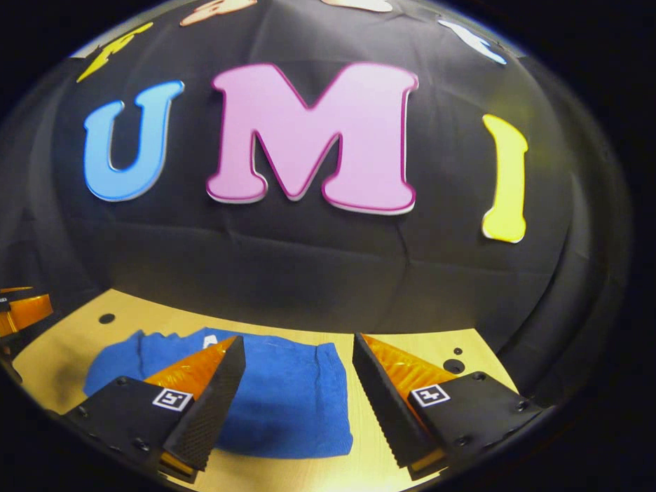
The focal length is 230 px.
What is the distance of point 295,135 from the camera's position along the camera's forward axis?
31.6 cm

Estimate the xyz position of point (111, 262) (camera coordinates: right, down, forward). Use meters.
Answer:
(-0.640, 0.052, 0.431)

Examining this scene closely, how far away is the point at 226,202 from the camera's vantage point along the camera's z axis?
14.41 inches

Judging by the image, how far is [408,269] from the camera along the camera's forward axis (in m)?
0.415

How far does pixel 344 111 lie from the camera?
0.298m

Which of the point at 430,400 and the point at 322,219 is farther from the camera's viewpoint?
the point at 322,219

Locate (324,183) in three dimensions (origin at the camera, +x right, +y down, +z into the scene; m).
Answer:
(-0.003, -0.115, 0.349)

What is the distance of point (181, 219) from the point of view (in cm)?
37.9

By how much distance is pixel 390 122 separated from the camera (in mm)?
303

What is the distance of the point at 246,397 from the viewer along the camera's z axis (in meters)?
0.267

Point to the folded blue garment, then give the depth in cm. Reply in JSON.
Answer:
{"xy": [274, 400], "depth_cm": 27.1}

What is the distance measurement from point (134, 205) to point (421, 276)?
65.3cm

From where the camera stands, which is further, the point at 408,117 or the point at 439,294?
the point at 439,294

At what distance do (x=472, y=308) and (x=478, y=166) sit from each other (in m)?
0.377

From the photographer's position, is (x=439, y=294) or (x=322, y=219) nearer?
(x=322, y=219)

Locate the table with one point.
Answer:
[57,358]

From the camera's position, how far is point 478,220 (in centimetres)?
36.4

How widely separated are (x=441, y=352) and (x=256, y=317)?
18.07 inches

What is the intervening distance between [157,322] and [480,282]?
0.795m
